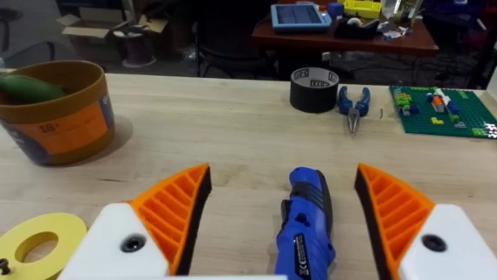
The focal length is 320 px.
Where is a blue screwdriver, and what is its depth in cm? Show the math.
Position in the image: (304, 236)
Opposite edges: (276, 239), (331, 242)
Size in the image = √((331 − 276)² + (242 − 239)²) = 55 px
True size ≈ 5.3 cm
Distance from the camera = focal length × true size ÷ size in the image = 320 × 5.3 ÷ 55 = 30.8 cm
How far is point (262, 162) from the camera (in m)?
0.454
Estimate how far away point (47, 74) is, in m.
0.469
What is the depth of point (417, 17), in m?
1.393
